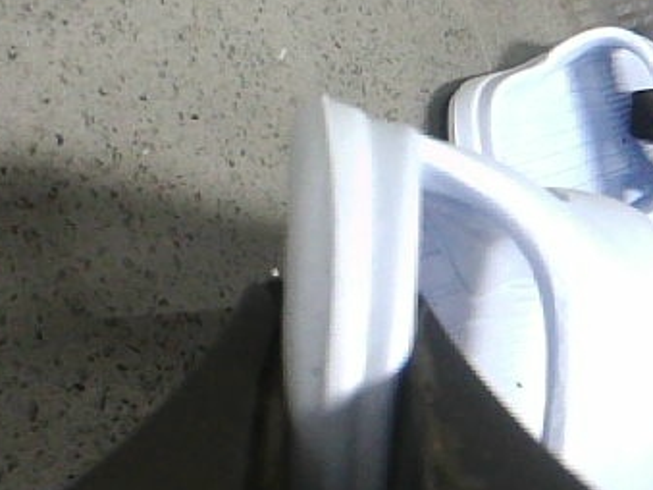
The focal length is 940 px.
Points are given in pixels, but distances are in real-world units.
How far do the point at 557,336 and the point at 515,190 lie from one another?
0.96 inches

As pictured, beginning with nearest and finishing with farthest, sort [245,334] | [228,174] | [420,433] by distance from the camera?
[420,433], [245,334], [228,174]

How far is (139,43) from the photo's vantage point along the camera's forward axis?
271mm

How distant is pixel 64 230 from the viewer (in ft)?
0.768

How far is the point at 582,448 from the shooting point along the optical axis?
0.517 feet

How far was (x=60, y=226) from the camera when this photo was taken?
234mm

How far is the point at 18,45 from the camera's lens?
0.238 metres

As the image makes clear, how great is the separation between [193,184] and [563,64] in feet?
0.846

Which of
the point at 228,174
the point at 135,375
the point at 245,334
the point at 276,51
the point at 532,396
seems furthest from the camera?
the point at 276,51

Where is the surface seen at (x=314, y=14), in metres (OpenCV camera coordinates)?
(-0.004, -0.086, 0.346)

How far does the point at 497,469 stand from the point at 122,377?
0.169m

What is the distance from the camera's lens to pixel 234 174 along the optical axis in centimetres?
28.7

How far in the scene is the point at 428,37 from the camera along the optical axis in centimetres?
41.0

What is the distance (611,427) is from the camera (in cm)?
16.5

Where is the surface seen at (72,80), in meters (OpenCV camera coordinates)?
(-0.067, -0.043, 0.248)

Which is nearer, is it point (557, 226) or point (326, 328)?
point (326, 328)

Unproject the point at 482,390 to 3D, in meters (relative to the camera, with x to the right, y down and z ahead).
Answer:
(0.016, 0.015, 0.098)

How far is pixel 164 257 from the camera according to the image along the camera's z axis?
0.257 meters

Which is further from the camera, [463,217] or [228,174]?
[228,174]

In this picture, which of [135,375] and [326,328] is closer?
[326,328]

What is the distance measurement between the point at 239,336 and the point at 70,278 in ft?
0.441

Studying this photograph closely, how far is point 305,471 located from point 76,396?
0.446 feet

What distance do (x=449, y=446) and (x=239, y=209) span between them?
206mm
